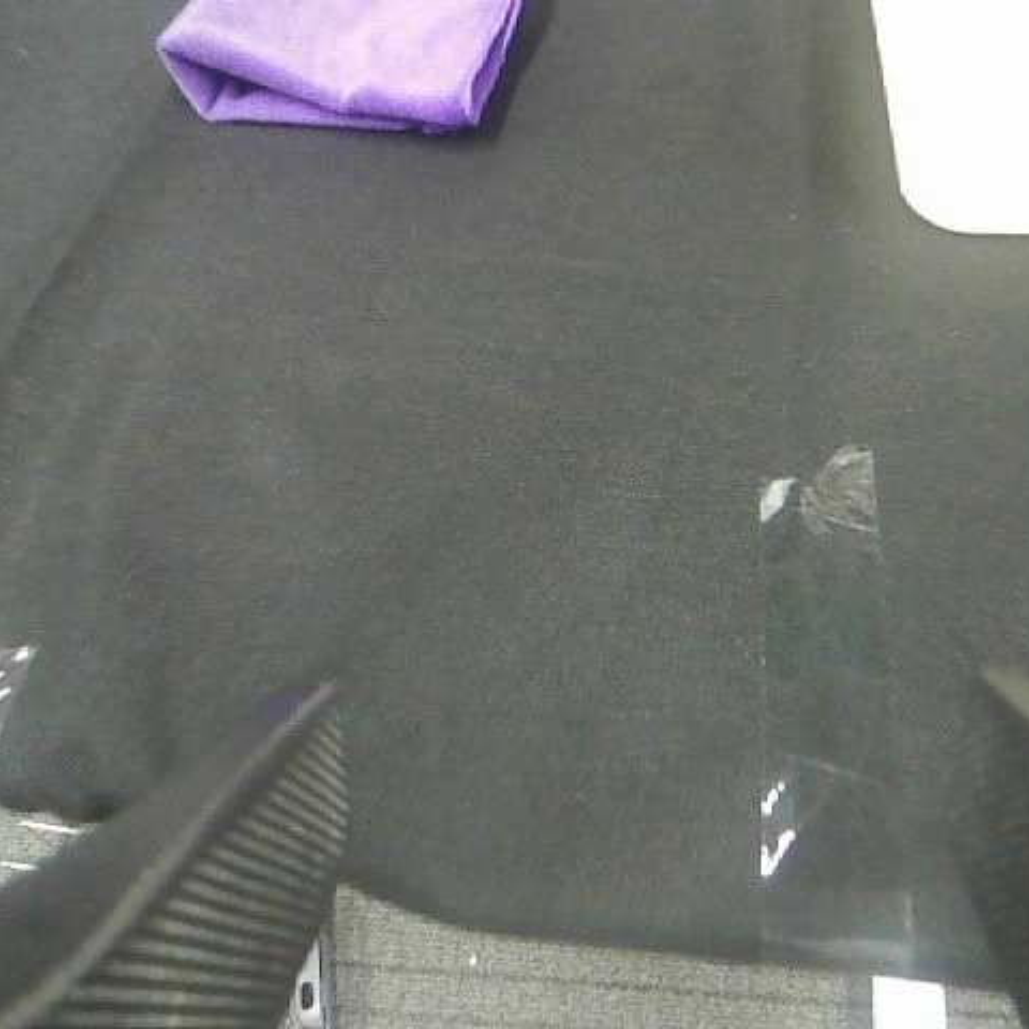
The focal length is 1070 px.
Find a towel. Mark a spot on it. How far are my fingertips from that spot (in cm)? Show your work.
Where the fingertips would meet: pixel (647, 756), depth: about 12.0 cm
Towel: pixel (305, 63), depth: about 52.3 cm
Ahead = object depth - fingertip depth = 52.3 - 12.0 = 40.3 cm
Right of the fingertips: about -16.5 cm
Down from the fingertips: about -23.2 cm
Total distance = sqrt(ahead^2 + right^2 + down^2) = sqrt(40.3^2 + (-16.5)^2 + (-23.2)^2) = 49.3 cm
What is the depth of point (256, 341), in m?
0.44
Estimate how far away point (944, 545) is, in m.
0.38
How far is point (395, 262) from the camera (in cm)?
46.5
